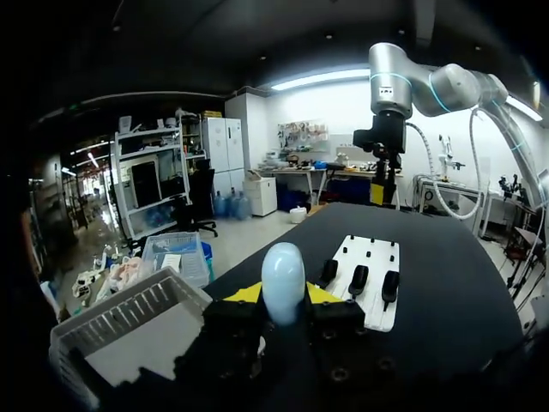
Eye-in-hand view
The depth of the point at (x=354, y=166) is 278.2 cm.
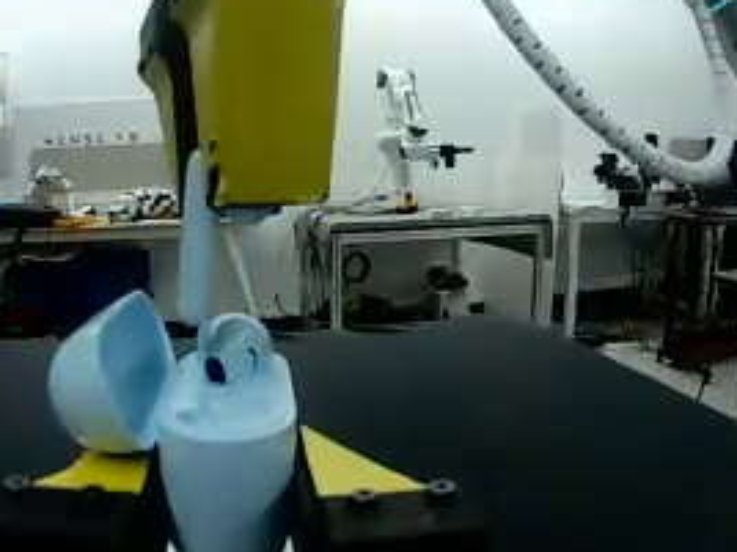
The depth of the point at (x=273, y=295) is 312.0 cm.
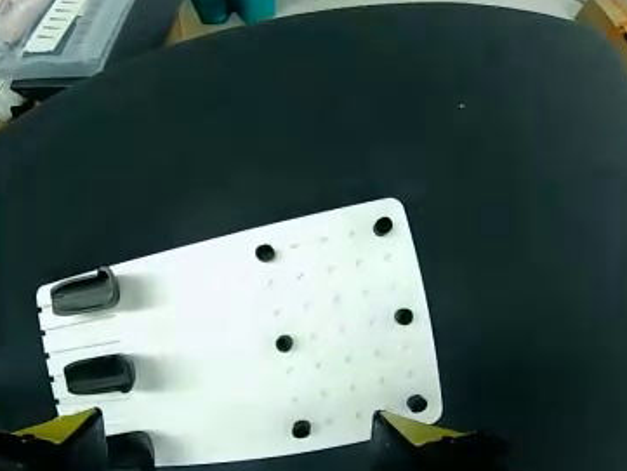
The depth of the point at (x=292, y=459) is 22.4 cm.
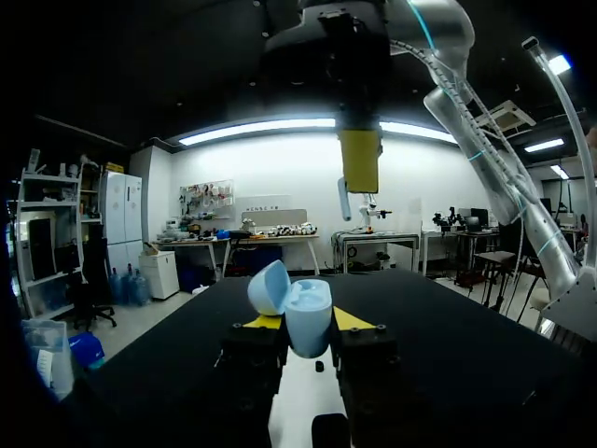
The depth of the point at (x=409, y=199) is 286.3 cm.
